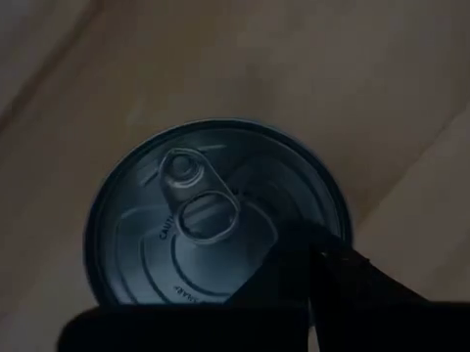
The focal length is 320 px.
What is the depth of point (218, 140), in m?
0.116
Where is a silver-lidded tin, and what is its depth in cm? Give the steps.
Pixel: (201, 195)
Endpoints: (86, 266), (317, 158)
Size in pixels = sqrt((317 - 86)**2 + (266 - 158)**2) = 255 px
Actual size ~ 9.4 cm
Distance = focal length * actual size / size in pixels = 320 * 9.4 / 255 = 11.8 cm
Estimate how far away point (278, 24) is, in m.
0.115
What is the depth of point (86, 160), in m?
0.118
